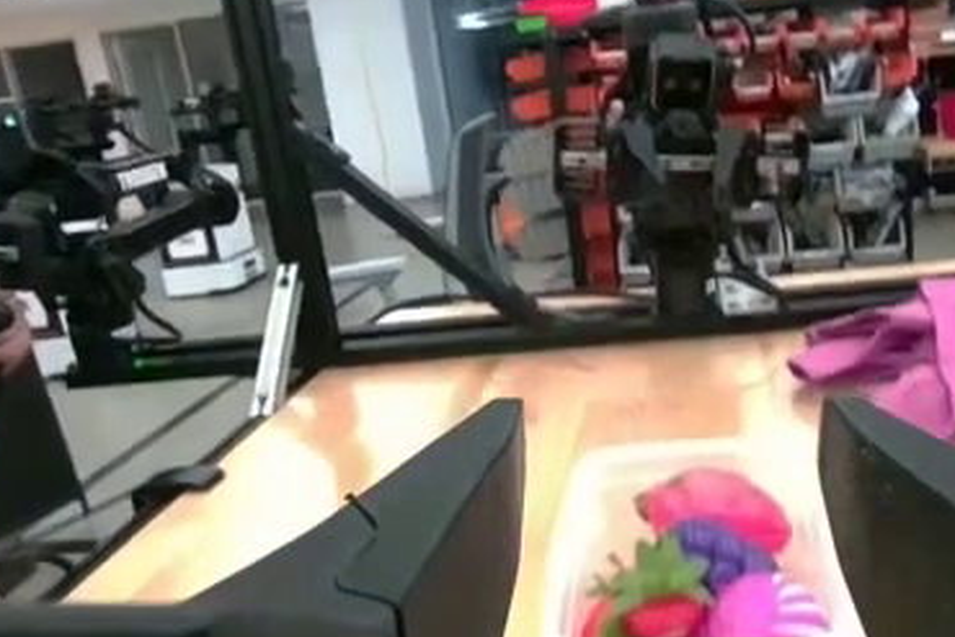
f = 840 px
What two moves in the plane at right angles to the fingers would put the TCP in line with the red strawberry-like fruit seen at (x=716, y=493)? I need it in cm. Right by 5.2 centimeters; down by 18.5 centimeters
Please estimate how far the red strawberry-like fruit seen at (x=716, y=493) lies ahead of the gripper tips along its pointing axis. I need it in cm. Approx. 25.5 centimeters
